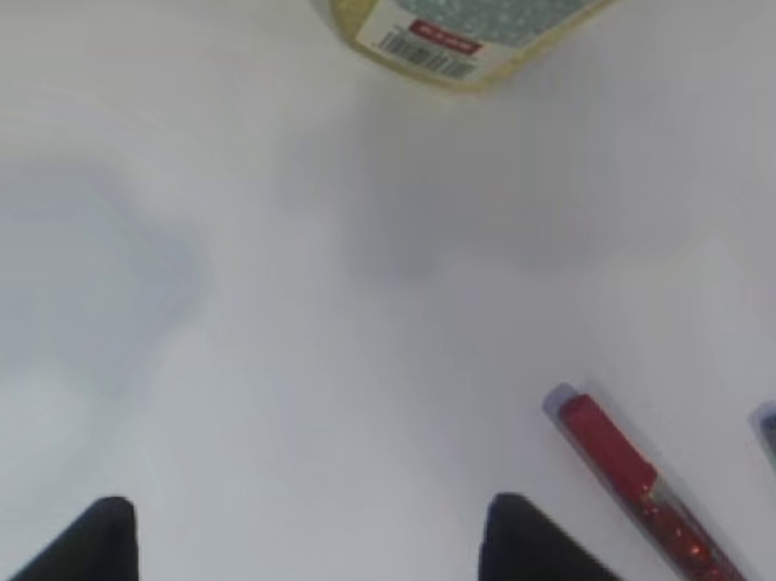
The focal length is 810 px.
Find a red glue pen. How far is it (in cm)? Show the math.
Pixel: (674, 537)
Opposite edges: (669, 560), (707, 530)
Size in pixels = √((707 - 669)² + (560 - 530)²) = 48 px
Actual size ≈ 1.4 cm
Depth = focal length · actual size / size in pixels = 810 · 1.4 / 48 = 23.6 cm
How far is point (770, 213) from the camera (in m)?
0.26
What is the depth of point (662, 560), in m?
0.26
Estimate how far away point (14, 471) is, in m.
0.23
